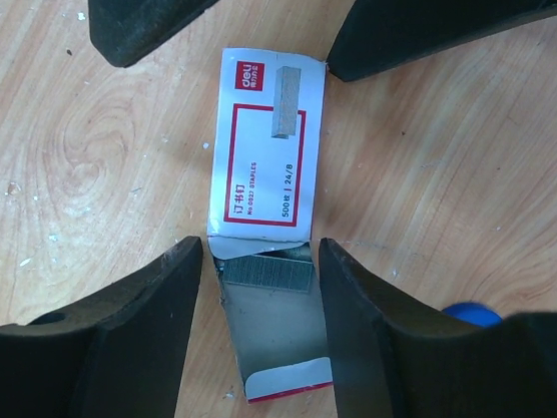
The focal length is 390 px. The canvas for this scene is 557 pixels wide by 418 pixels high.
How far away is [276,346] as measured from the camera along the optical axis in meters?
0.155

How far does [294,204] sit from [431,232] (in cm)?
6.2

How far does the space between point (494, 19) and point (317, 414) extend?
0.518 ft

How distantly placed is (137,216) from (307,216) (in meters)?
0.066

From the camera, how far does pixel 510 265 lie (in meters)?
0.169

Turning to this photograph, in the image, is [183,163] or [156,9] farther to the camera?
[183,163]

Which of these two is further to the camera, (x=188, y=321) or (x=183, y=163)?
(x=183, y=163)

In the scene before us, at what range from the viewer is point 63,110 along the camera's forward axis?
0.145m

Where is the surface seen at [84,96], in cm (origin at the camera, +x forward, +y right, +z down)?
(14.5, -7.4, -4.3)

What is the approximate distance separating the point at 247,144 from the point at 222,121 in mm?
12

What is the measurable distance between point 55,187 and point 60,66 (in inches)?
1.80

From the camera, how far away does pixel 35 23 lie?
141 mm

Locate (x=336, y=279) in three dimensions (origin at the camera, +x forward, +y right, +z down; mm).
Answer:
(113, 17, 20)

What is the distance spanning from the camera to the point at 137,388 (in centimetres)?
8.4

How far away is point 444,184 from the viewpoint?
163 mm

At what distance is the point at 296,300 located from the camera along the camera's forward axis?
0.154 m

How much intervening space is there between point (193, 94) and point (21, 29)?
67 mm

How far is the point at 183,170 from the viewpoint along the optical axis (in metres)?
0.152

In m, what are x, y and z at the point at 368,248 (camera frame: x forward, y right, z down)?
(0.162, 0.037, 0.016)

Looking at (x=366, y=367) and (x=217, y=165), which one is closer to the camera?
(x=366, y=367)

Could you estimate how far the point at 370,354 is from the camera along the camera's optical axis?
7.4 cm

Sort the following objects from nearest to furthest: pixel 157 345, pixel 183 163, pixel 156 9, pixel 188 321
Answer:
pixel 156 9, pixel 157 345, pixel 188 321, pixel 183 163

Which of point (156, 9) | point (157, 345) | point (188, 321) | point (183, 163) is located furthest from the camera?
point (183, 163)
